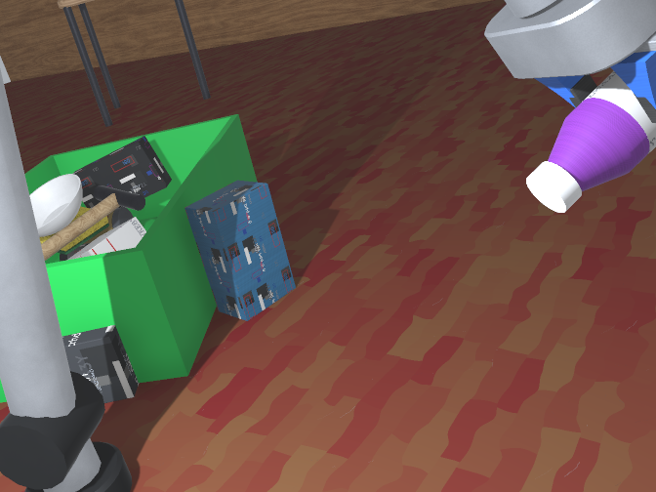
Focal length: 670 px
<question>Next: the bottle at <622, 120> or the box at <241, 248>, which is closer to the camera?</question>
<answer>The bottle.</answer>
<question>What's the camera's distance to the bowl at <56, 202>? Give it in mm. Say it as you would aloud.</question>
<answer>One thousand one hundred twenty-six millimetres.</answer>
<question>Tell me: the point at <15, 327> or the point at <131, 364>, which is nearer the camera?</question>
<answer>The point at <15, 327>.</answer>
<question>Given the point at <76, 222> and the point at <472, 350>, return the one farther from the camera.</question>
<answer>The point at <76, 222>.</answer>
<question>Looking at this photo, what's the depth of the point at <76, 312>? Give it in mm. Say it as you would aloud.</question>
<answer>Seven hundred sixty-three millimetres.</answer>
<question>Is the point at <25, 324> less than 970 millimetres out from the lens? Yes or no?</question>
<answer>Yes.</answer>
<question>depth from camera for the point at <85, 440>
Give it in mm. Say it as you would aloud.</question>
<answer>Five hundred ninety millimetres.</answer>
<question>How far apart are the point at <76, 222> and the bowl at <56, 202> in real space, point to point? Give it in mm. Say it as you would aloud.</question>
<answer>Eighty-seven millimetres.</answer>
